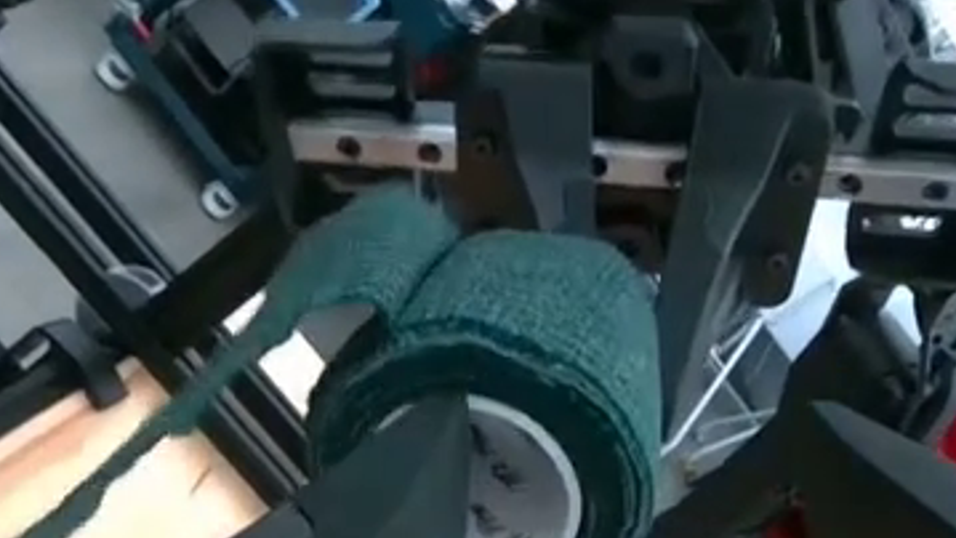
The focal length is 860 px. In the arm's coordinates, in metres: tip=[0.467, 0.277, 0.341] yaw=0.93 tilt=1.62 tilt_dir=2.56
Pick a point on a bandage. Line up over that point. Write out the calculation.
Bandage: pixel (499, 403)
Going straight down, the gripper lands at: (609, 457)
Gap right in the picture ≈ -0.014 m
Gap up in the picture ≈ -0.001 m
Picture right, in the arm's axes = (cos(yaw), sin(yaw)) = (cos(0.93), sin(0.93)) = (0.598, 0.802)
Picture up, in the arm's axes = (-sin(yaw), cos(yaw)) = (-0.802, 0.598)
Move = gap right · picture right + gap up · picture up = -0.014 · (0.598, 0.802) + (-0.001) · (-0.802, 0.598) = (-0.008, -0.012) m
New position = tip + move = (0.467, 0.277) + (-0.008, -0.012) = (0.459, 0.265) m
Length of the move = √((-0.008)² + (-0.012)²) = 0.014 m
Already lined up (within 0.02 m)? 0.014 < 0.02, so yes
